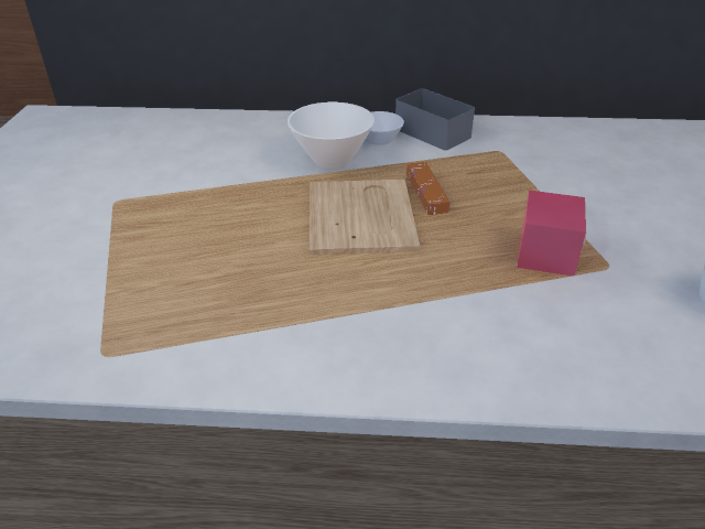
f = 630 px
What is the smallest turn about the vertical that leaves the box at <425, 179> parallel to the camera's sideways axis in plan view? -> 79°.
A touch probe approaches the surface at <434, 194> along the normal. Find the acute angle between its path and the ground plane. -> 90°.
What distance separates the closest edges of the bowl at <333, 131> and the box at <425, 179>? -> 8.1 centimeters.
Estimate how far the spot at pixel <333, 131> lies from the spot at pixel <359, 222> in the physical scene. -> 25.7 centimeters.
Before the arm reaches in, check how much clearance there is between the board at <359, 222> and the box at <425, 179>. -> 1.1 centimeters.
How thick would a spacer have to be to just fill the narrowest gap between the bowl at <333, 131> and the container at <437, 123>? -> 10.1 centimeters.
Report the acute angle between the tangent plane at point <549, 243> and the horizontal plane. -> 90°.
